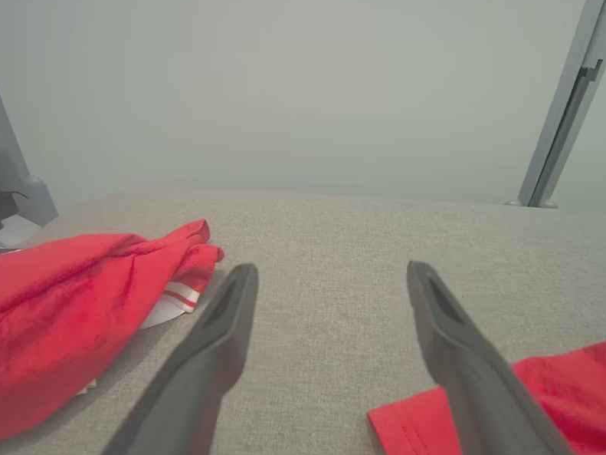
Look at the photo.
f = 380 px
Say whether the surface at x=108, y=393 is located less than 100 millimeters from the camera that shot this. nope
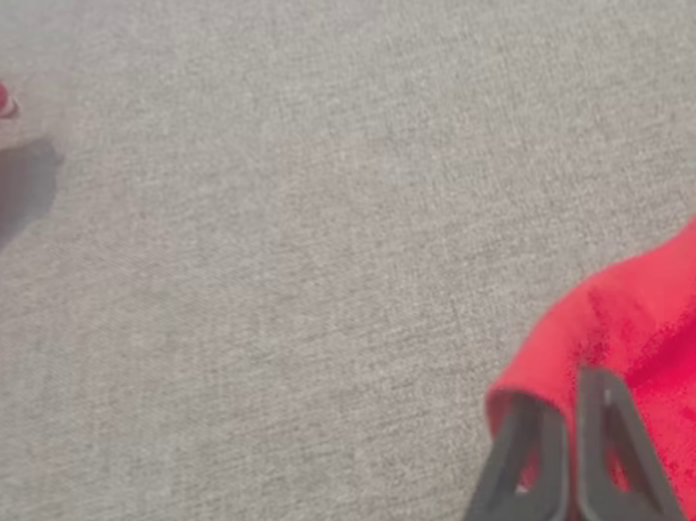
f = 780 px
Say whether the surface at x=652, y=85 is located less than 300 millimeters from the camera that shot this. yep
